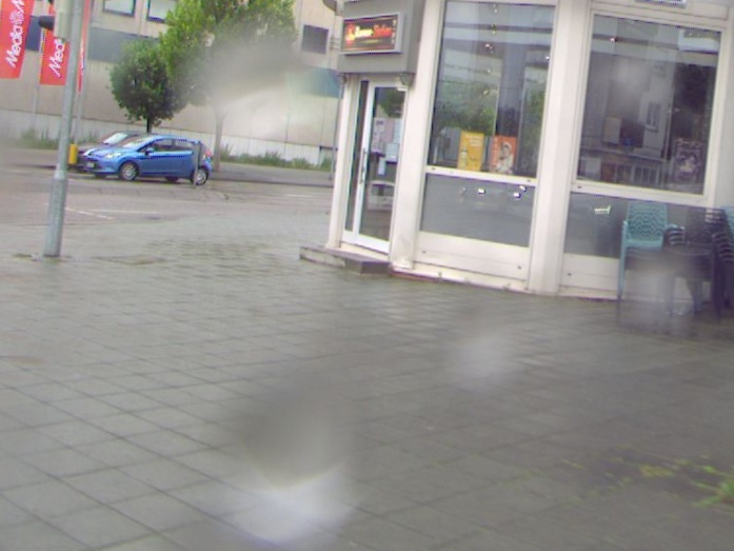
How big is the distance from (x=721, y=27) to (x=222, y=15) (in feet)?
113

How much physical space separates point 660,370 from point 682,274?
2931mm

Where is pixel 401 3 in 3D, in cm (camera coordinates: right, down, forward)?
(43, -314, 1233)

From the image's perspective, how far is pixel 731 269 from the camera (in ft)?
34.1

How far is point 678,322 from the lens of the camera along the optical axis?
1108cm

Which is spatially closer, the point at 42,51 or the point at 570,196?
the point at 570,196

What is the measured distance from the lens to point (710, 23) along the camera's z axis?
1113 centimetres

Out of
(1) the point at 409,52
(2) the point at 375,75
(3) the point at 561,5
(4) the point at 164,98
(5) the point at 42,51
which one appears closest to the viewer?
(3) the point at 561,5

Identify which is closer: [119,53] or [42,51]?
[42,51]

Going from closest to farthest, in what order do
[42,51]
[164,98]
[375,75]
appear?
[375,75]
[42,51]
[164,98]

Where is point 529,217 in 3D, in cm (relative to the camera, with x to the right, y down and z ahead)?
(184, -63, 1161)

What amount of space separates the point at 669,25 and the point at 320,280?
4801 millimetres

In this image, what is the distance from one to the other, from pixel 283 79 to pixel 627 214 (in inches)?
1315

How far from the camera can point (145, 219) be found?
19.3 meters

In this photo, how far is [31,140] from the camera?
46.2m

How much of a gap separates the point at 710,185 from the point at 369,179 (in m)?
4.37

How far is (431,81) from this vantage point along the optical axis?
1211 centimetres

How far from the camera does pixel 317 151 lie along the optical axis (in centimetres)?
6514

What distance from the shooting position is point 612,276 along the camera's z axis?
37.8 feet

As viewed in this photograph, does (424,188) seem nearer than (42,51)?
Yes

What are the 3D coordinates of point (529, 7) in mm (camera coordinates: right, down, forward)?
(1835, -2908, 11434)

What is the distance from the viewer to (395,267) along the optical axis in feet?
41.0

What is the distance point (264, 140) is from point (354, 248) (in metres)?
50.3
